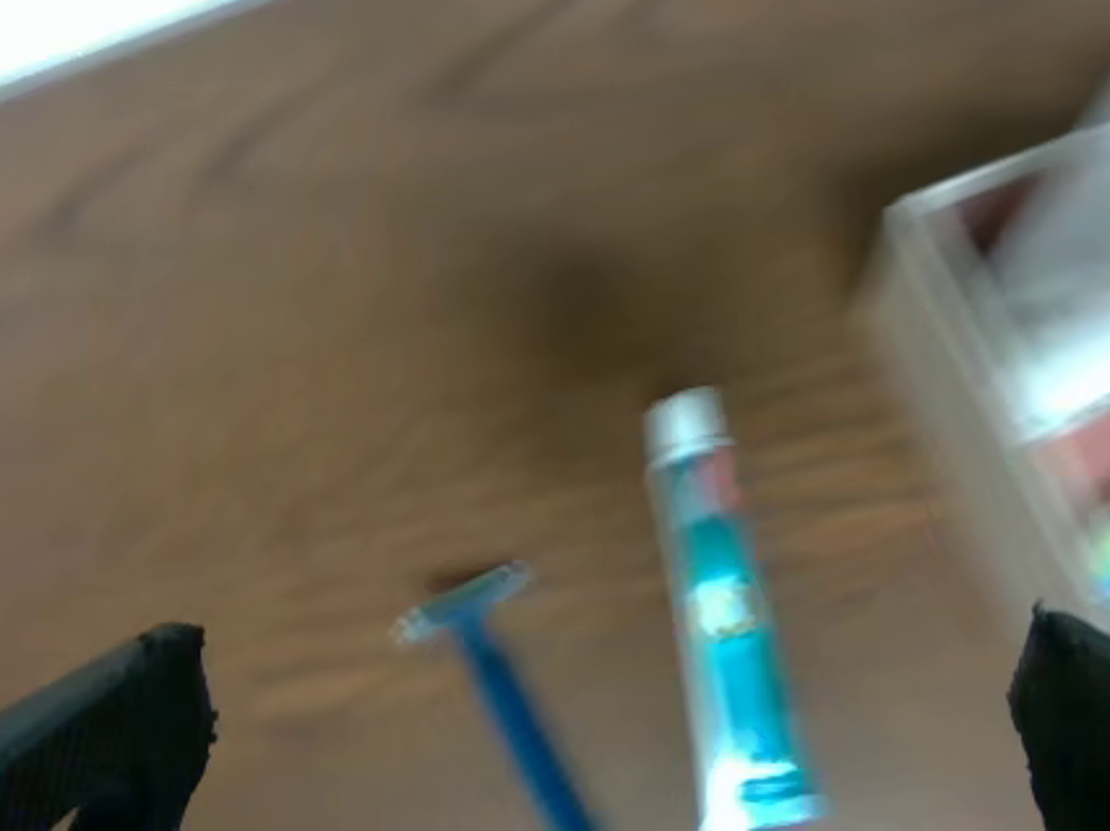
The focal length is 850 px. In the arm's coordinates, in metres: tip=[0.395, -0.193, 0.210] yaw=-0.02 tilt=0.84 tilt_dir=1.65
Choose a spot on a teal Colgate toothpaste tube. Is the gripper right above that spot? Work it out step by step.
Teal Colgate toothpaste tube: at (759, 793)
Going straight down, the gripper lands at: (655, 686)
Gap right in the image ≈ 0.033 m
Gap up in the image ≈ -0.032 m
Image right, in the arm's axes = (cos(yaw), sin(yaw)) = (cos(-0.02), sin(-0.02)) = (1.000, -0.020)
Image up, in the arm's axes = (-sin(yaw), cos(yaw)) = (0.020, 1.000)
Move = gap right × image right + gap up × image up = 0.033 × (1.000, -0.020) + (-0.032) × (0.020, 1.000) = (0.032, -0.033) m
New position = tip + move = (0.395, -0.193) + (0.032, -0.033) = (0.427, -0.226) m
Length of the move = √(0.032² + (-0.033)²) = 0.046 m
Lined up (within 0.02 m)? 0.046 ≥ 0.02, so no
